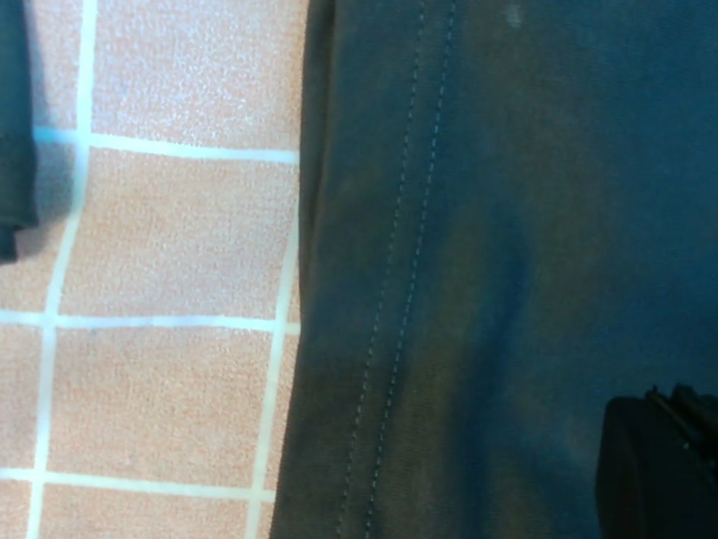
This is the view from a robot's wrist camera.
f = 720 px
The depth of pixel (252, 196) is 15.9 centimetres.
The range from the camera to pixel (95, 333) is 15.9 centimetres.
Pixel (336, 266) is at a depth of 16.1 centimetres.
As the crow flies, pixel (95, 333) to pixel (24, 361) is 1.6 centimetres.
